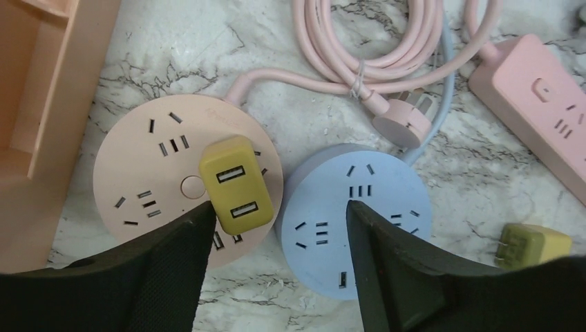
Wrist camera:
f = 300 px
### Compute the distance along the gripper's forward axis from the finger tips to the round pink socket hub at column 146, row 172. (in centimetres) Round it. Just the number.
3

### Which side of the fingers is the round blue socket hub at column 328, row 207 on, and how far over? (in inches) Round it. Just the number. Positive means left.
-1

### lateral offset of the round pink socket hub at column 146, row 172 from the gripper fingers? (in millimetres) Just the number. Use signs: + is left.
77

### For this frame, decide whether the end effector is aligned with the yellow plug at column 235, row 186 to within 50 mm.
Yes

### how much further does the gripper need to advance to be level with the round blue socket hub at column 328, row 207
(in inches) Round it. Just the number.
1

